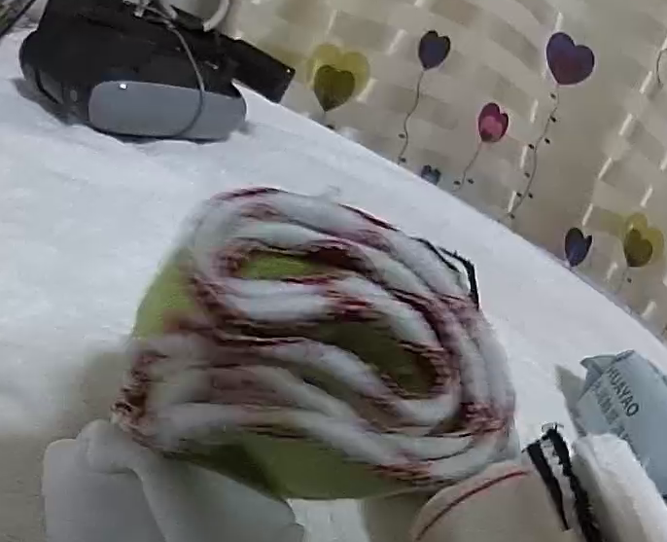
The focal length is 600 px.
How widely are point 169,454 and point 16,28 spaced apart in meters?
0.526

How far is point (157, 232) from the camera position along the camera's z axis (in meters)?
0.265

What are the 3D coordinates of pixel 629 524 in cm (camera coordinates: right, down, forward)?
(11.8, 8.4, 19.5)

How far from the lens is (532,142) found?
29.12 inches

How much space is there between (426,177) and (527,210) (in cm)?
15.4

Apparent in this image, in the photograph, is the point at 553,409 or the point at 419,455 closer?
the point at 419,455

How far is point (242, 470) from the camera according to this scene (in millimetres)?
93

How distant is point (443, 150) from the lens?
704mm

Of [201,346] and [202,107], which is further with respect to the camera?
[202,107]

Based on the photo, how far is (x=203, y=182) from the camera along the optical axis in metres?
0.331

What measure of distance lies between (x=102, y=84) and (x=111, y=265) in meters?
0.138

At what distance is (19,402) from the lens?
152mm

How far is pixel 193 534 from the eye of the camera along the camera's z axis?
86mm

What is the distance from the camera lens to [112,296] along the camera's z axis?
0.212 m

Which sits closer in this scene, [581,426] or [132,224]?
[132,224]

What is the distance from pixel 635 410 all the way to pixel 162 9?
14.24 inches

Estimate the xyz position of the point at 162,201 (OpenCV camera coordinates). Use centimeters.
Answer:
(-8.3, -3.6, 29.2)

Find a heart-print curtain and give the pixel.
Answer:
(617, 23)
